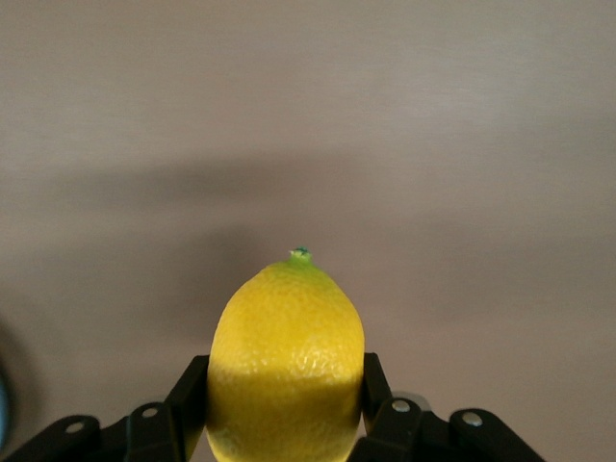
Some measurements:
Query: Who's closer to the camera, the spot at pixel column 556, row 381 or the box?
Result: Not in view.
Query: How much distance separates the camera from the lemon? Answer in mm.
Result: 118 mm.
